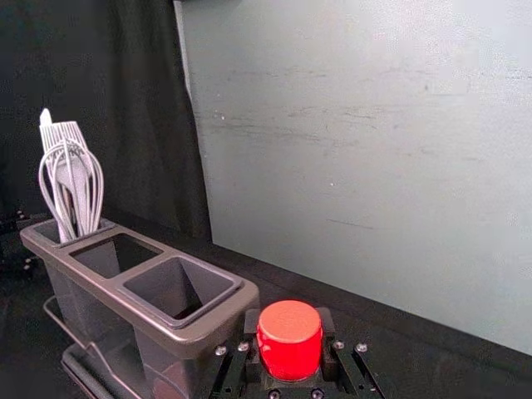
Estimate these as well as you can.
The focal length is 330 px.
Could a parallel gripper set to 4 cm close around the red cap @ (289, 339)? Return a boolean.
true
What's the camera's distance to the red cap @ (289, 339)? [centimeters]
12.5 cm, roughly.
